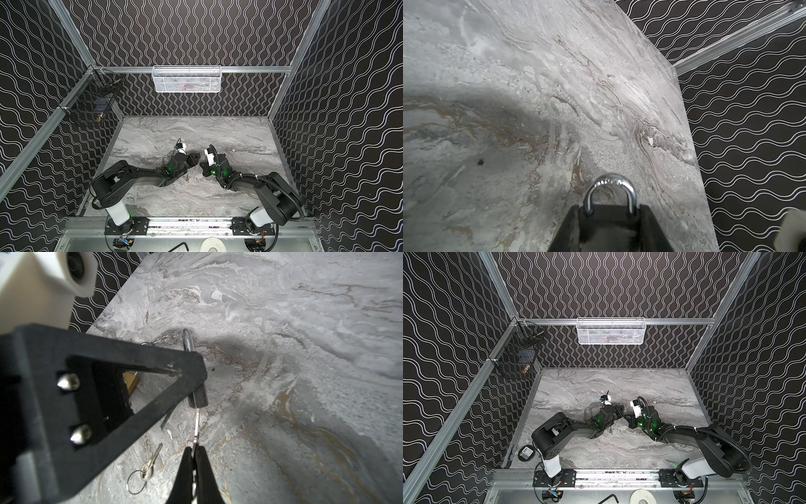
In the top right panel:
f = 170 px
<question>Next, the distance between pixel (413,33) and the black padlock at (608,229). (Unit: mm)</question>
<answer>181 mm</answer>
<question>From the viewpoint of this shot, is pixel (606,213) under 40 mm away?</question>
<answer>no</answer>
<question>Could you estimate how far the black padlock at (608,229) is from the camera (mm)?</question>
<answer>88 mm</answer>
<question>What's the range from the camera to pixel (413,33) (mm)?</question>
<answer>127 mm</answer>
